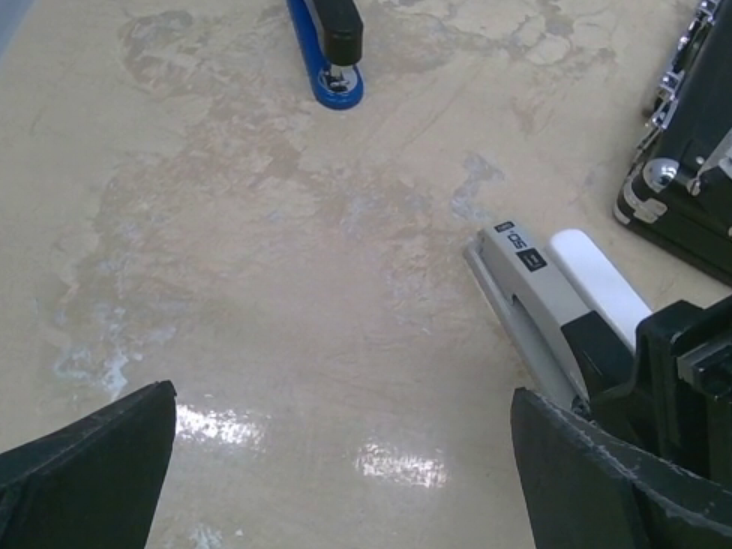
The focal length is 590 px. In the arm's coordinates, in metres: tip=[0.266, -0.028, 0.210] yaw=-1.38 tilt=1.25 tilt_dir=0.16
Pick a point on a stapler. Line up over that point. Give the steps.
Stapler: pixel (324, 12)
Going straight down, the gripper lands at: (322, 485)
Error right in the picture ≈ -0.010 m
Error up in the picture ≈ 0.293 m
Picture right, in the arm's axes = (cos(yaw), sin(yaw)) = (cos(-1.38), sin(-1.38)) = (0.190, -0.982)
Picture up, in the arm's axes = (-sin(yaw), cos(yaw)) = (0.982, 0.190)
Move = error right · picture right + error up · picture up = -0.010 · (0.190, -0.982) + 0.293 · (0.982, 0.190) = (0.286, 0.065) m
New position = tip + move = (0.266, -0.028) + (0.286, 0.065) = (0.552, 0.037) m
Length of the move = √(0.286² + 0.065²) = 0.293 m
Lined up already (within 0.02 m)? 0.293 ≥ 0.02, so no
